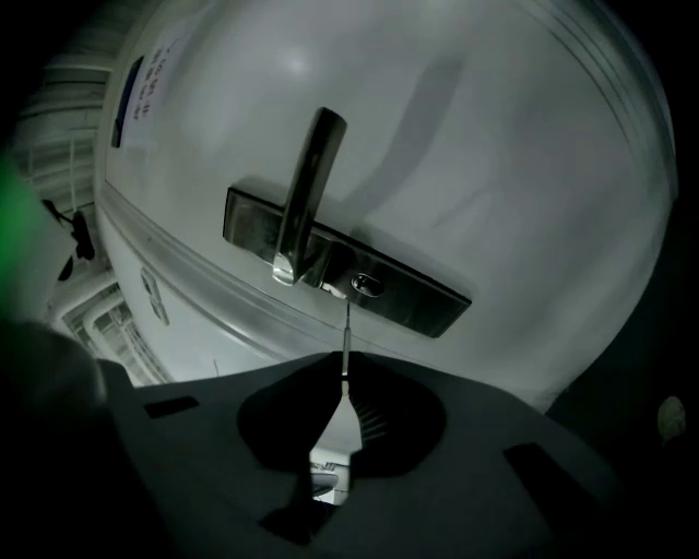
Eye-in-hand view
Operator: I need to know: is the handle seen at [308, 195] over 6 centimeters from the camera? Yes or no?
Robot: Yes
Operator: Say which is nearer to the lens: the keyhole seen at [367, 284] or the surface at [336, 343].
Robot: keyhole seen at [367, 284]
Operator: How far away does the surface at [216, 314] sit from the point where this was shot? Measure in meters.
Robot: 0.241
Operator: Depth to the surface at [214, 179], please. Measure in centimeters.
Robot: 16.4
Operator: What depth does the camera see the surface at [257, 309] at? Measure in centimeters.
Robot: 23.7
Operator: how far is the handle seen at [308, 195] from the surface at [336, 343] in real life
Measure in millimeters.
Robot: 212
